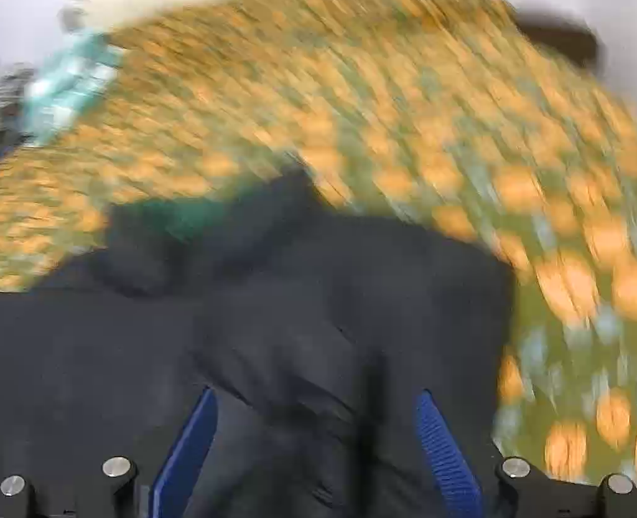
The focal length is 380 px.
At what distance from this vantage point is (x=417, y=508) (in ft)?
0.45

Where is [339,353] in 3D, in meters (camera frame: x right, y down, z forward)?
(0.012, 0.051, 0.204)

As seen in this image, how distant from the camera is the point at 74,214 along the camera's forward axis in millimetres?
475

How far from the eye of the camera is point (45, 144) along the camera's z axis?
0.92 metres

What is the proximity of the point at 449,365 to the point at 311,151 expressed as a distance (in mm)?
311

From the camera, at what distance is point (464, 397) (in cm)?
16.8

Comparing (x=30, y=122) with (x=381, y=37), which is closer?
(x=381, y=37)

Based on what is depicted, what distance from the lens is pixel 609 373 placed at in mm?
178

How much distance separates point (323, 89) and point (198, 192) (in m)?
0.31

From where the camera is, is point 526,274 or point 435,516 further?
point 526,274

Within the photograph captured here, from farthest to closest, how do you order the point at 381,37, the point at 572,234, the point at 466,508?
the point at 381,37, the point at 572,234, the point at 466,508

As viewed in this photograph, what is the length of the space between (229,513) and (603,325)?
246 mm

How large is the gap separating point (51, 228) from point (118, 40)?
1131 mm

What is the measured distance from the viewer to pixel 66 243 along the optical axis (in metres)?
0.42

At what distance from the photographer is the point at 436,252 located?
0.24 m

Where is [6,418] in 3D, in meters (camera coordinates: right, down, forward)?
(-0.246, 0.119, 0.209)

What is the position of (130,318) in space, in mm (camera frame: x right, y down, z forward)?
(-139, 42, 262)

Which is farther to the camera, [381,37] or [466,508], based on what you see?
[381,37]

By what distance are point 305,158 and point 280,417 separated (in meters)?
0.30

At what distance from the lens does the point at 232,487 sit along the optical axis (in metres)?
0.16

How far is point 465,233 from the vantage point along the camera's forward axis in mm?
284

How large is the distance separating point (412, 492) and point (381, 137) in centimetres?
36.6

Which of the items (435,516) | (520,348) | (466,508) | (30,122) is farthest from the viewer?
(30,122)
